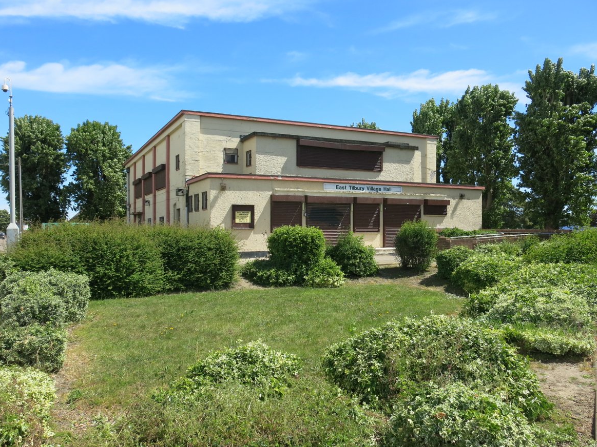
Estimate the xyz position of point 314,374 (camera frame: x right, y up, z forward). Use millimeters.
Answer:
(190, -1807, 5420)

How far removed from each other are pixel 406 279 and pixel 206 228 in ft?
23.9

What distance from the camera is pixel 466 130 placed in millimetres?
36423

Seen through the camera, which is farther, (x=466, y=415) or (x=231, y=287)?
(x=231, y=287)

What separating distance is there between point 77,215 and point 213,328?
1561 inches

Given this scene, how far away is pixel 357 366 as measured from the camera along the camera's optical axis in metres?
4.78

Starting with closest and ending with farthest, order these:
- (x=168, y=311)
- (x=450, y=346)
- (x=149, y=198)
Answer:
(x=450, y=346) → (x=168, y=311) → (x=149, y=198)

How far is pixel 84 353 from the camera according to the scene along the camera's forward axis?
275 inches

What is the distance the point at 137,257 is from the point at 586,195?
93.3 feet

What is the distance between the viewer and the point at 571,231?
1924 centimetres

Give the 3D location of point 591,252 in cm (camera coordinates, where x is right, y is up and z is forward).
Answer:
(863, -85, 1336)

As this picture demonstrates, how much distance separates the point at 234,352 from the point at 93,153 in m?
44.5

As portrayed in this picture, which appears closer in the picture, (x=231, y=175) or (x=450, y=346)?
(x=450, y=346)

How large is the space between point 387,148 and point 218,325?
21.8 m

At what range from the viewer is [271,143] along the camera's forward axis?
24598mm

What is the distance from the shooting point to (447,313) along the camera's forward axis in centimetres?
991

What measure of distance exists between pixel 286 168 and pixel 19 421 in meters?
21.8

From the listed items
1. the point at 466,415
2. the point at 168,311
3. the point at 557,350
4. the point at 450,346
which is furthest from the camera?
the point at 168,311

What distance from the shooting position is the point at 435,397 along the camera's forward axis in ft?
11.4

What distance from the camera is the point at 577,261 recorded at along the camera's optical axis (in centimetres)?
1272

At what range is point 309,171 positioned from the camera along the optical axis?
2539cm

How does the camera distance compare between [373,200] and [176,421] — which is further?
[373,200]

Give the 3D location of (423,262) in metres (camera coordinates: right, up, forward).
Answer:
(4.71, -1.46, 17.05)
